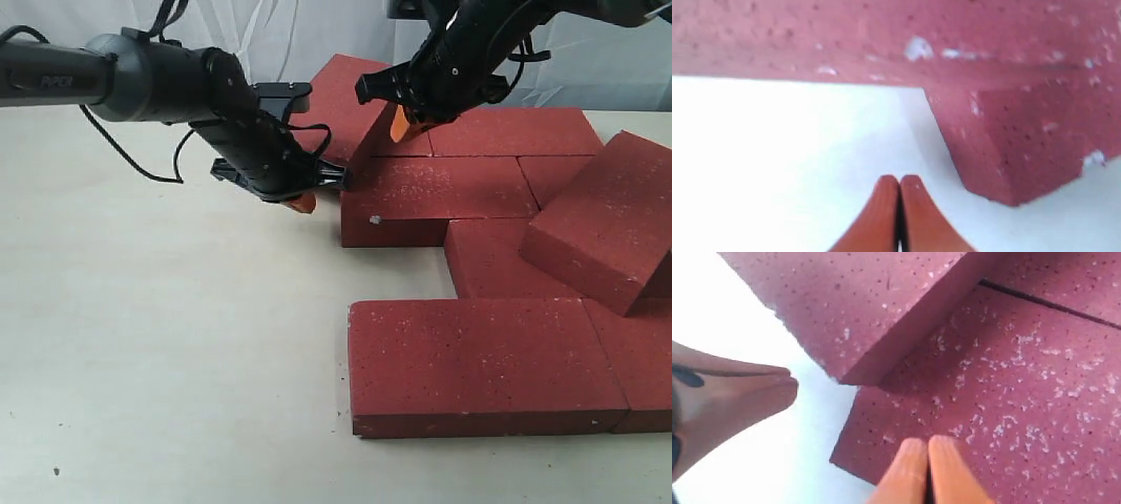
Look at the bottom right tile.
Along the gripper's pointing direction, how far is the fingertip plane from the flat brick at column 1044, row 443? roughly 0.074 metres
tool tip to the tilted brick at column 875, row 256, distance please roughly 0.097 metres
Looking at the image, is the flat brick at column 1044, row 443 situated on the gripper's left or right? right
